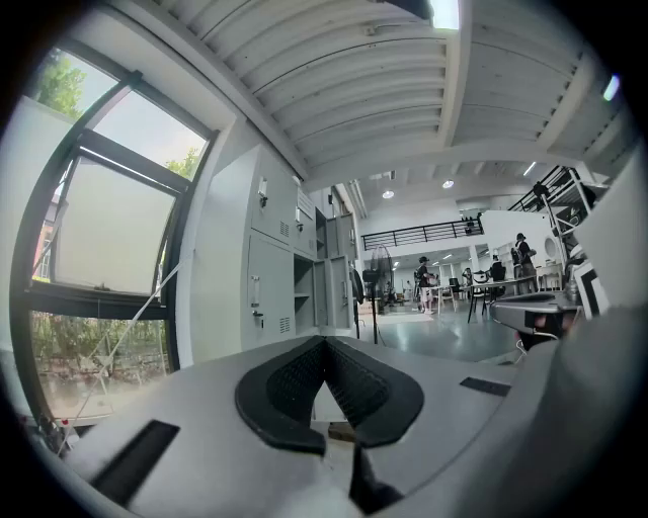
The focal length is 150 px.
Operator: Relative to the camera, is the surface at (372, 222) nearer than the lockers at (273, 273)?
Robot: Nope.
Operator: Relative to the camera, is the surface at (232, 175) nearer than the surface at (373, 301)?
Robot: Yep.
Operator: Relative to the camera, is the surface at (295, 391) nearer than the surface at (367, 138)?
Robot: Yep.
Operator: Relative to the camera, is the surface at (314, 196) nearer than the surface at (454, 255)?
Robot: Yep.
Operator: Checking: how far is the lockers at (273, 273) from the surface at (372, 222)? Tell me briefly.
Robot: Around 6.75 m, point to point.
